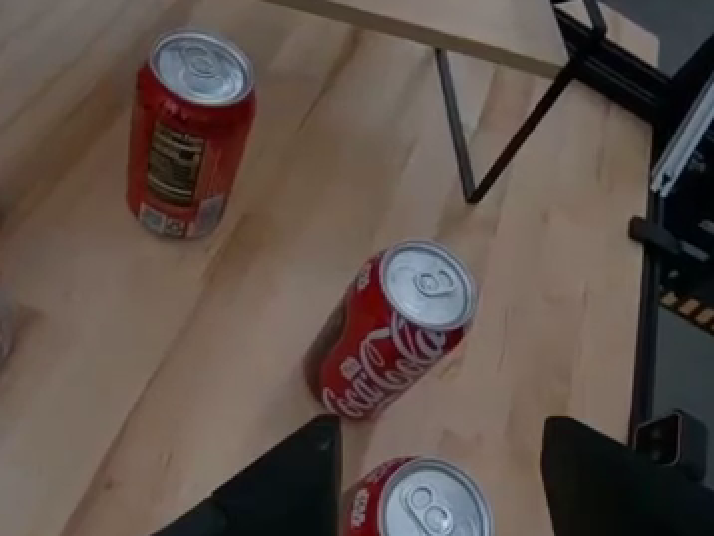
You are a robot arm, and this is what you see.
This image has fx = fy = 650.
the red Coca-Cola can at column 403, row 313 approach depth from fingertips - 21 cm.
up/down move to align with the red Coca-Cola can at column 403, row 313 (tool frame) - 4 cm down.
